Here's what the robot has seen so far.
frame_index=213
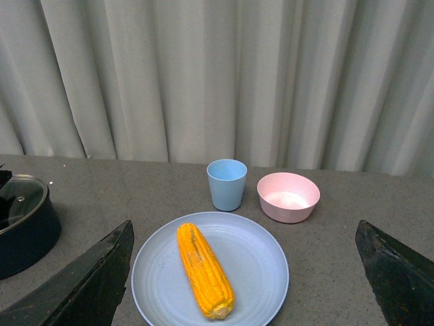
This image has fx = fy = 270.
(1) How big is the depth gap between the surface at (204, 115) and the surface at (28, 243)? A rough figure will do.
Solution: 209 millimeters
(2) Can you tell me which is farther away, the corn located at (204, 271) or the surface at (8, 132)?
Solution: the surface at (8, 132)
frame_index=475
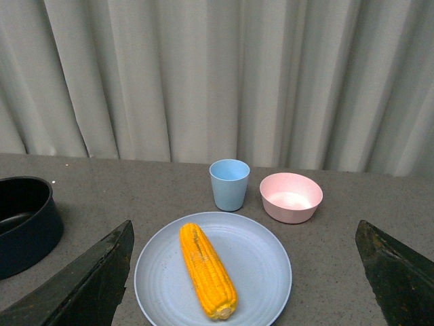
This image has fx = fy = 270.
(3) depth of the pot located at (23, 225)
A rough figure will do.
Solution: 394 millimeters
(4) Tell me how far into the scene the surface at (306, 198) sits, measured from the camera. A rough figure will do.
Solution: 548 millimeters
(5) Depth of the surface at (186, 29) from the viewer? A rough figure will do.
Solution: 537 millimeters
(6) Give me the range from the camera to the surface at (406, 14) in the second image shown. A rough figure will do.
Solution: 493 millimeters
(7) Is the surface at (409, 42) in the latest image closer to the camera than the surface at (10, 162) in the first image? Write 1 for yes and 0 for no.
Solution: 1
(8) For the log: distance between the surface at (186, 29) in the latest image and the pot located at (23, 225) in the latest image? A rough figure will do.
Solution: 448 millimeters
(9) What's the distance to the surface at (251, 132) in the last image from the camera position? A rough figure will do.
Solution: 663 millimeters
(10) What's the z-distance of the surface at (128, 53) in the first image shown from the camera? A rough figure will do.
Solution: 555 millimeters
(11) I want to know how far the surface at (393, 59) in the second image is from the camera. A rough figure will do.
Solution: 536 millimeters
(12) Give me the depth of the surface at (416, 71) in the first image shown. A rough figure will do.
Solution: 552 millimeters
